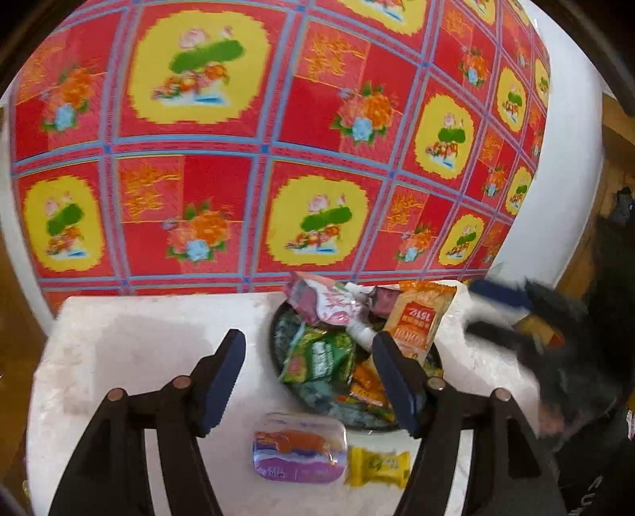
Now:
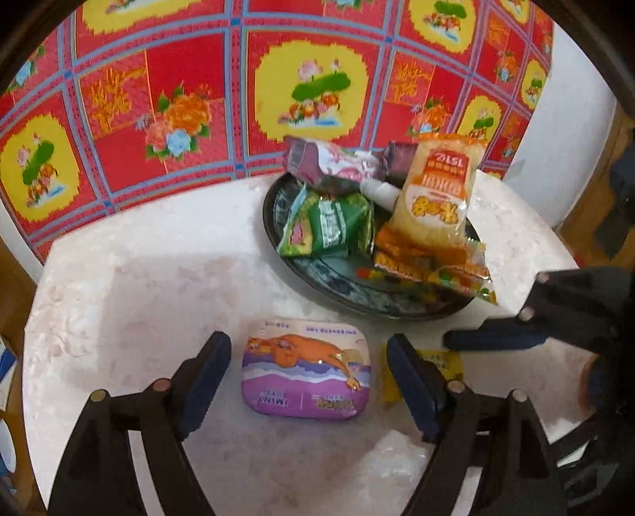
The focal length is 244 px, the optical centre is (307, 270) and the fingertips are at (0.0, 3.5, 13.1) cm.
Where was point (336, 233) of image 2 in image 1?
[324, 369]
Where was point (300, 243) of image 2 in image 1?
[296, 373]
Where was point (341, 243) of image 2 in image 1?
[327, 374]
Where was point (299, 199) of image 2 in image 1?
[298, 335]
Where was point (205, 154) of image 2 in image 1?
[218, 265]
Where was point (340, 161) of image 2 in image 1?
[334, 306]
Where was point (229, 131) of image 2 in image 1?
[242, 249]
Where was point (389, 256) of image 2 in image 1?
[362, 387]
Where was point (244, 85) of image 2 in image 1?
[261, 211]
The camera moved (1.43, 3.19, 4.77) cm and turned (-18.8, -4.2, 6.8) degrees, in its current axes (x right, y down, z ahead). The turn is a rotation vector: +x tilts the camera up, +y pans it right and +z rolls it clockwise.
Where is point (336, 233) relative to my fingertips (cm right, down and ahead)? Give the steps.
Match in image 1: (324, 369)
Lens distortion: too large to triangulate
Estimated depth: about 13.1 cm
Right of the camera = (x - centre x) * depth / focal length = (336 - 307) * 13.1 / 244 = 1.6 cm
Down from the camera = (y - centre y) * depth / focal length = (233 - 270) * 13.1 / 244 = -2.0 cm
Offset = (right, down, depth) - fingertips = (1.6, -2.0, 13.1) - (0.0, 3.5, 13.1) = (1.6, -5.5, 0.0) cm
Between the fingers? no
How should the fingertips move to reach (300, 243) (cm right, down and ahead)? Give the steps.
Match in image 1: (296, 373)
Lens distortion: too large to triangulate
Estimated depth: about 13.0 cm
Right of the camera = (x - centre x) * depth / focal length = (300 - 307) * 13.0 / 244 = -0.4 cm
Down from the camera = (y - centre y) * depth / focal length = (243 - 270) * 13.0 / 244 = -1.4 cm
Offset = (right, down, depth) - fingertips = (-0.4, -1.4, 13.0) - (0.0, 3.5, 13.1) = (-0.4, -4.9, -0.1) cm
Between the fingers? no
